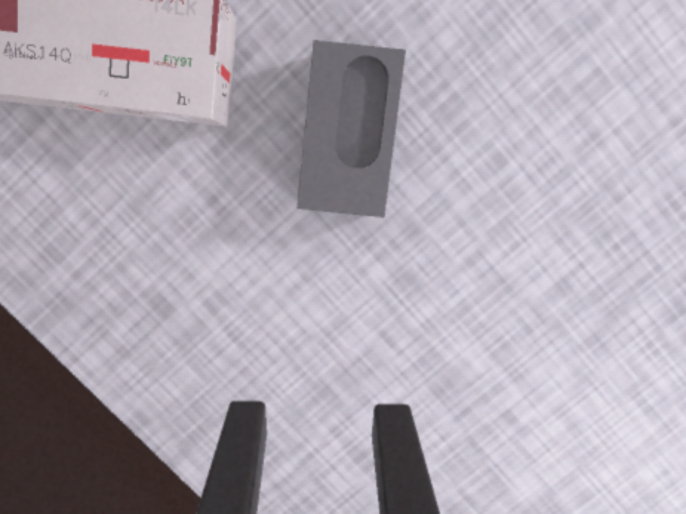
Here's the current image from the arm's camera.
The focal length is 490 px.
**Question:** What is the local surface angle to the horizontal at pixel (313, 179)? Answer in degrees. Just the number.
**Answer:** 0

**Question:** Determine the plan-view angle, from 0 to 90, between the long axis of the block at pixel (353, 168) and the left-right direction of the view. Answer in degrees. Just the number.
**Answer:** 83

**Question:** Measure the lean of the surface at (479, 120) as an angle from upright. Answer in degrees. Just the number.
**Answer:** 90

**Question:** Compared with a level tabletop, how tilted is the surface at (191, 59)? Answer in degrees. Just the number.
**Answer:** 0

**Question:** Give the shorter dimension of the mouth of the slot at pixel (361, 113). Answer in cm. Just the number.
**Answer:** 3

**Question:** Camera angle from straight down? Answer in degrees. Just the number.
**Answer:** 11

